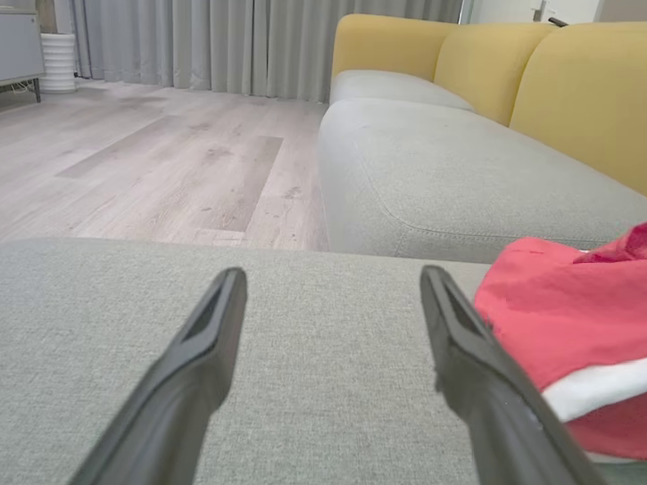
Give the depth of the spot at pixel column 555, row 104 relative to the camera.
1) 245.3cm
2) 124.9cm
2

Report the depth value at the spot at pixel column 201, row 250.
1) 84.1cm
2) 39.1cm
2

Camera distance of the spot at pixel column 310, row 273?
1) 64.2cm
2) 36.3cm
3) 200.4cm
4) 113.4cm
2

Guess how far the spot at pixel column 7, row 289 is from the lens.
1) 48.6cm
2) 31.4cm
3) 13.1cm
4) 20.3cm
2

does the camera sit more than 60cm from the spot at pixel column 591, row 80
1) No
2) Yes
2

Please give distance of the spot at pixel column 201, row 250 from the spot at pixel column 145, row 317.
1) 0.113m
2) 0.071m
1

